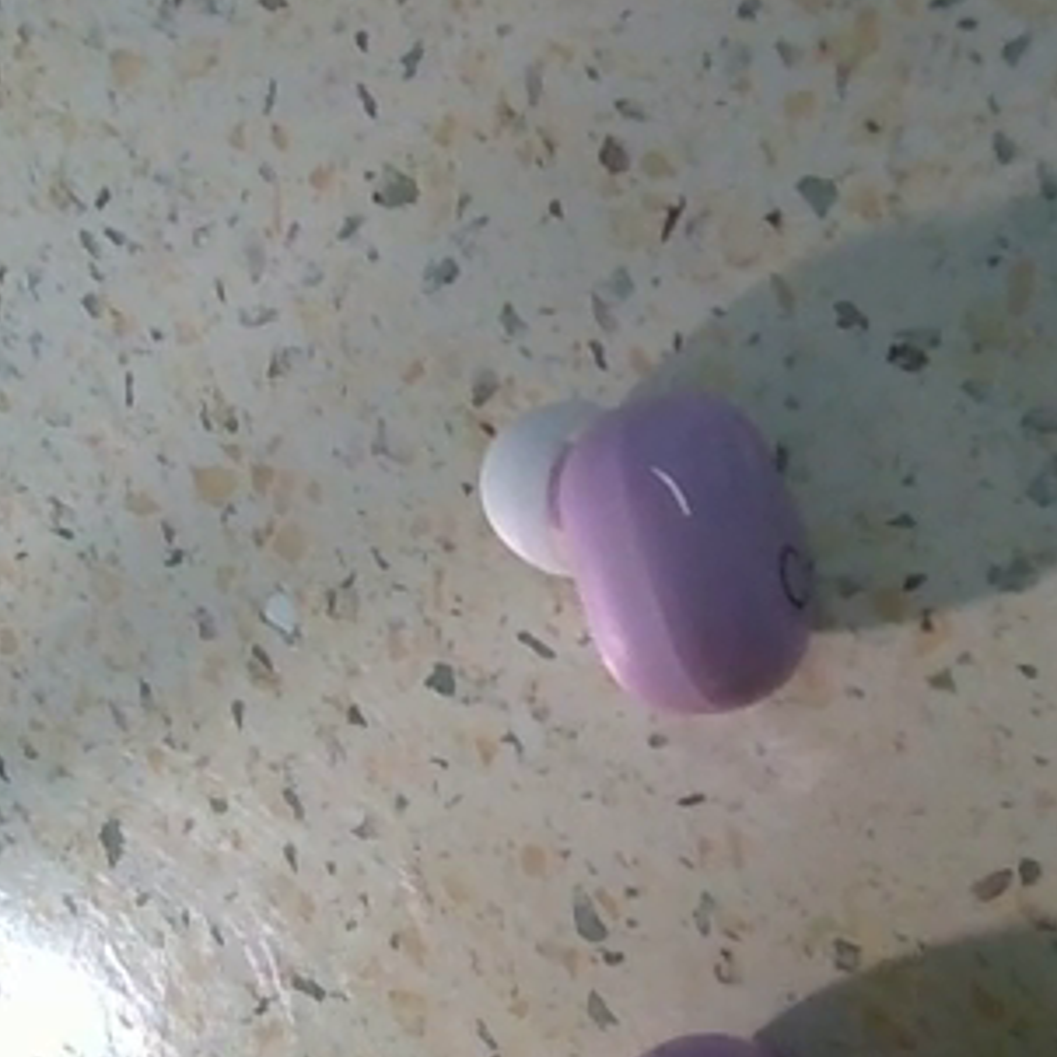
From this photo, how wide is the lilac earbud @ (656,498)? [cm] Tell me briefly. The lilac earbud @ (656,498): about 1.6cm.
The lilac earbud @ (656,498) length? [cm] Tell me briefly. It's about 2.5cm long.
